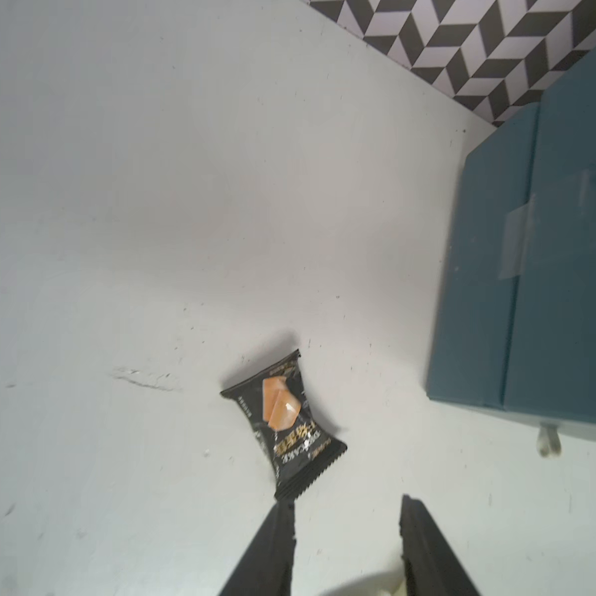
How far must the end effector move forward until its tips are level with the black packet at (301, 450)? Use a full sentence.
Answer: The approach depth from the fingertips to the black packet at (301, 450) is about 10.3 centimeters.
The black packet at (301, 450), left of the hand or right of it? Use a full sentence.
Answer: To bring the tool in line with the black packet at (301, 450), nudge it left.
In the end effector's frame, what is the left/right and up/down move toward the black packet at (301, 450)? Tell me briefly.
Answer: Shift 1.7 centimeters to the left and 9.4 centimeters down.
